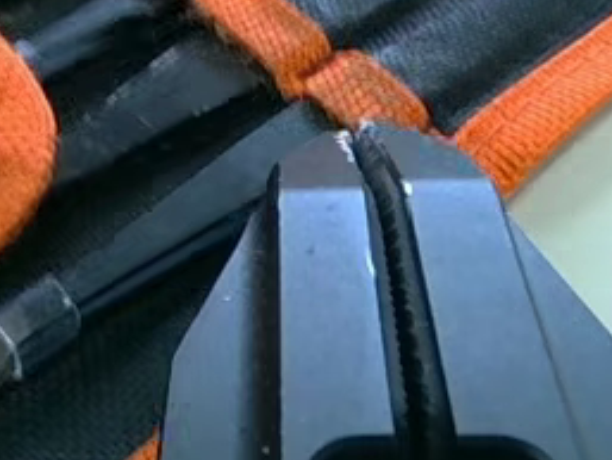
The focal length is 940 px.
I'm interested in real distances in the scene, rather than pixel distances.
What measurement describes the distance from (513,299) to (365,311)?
11 mm

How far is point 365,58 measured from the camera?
0.118 meters

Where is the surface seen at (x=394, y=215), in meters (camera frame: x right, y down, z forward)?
(0.007, -0.001, 0.076)

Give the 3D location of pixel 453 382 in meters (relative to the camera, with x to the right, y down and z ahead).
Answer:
(0.009, 0.010, 0.063)

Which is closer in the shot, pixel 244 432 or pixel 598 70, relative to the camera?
pixel 244 432

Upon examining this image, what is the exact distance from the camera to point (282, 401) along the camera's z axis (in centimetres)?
6.1

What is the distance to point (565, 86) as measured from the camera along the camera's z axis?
0.121 meters

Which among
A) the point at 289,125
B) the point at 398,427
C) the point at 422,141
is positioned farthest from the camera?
the point at 289,125

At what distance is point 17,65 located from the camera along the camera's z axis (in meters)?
0.107

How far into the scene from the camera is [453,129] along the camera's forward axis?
11.5 centimetres

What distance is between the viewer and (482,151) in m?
0.113

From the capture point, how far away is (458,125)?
0.380ft

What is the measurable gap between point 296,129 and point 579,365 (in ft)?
0.176

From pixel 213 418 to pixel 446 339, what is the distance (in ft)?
0.054

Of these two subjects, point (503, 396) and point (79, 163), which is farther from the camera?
point (79, 163)

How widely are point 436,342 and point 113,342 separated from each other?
4.1 centimetres

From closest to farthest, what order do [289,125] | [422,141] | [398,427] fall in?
[398,427], [422,141], [289,125]

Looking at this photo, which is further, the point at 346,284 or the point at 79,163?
the point at 79,163

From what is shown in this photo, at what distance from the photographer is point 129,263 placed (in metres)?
0.097

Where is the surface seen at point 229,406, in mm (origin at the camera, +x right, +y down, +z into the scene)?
(-5, 11, 63)

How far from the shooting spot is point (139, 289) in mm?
97
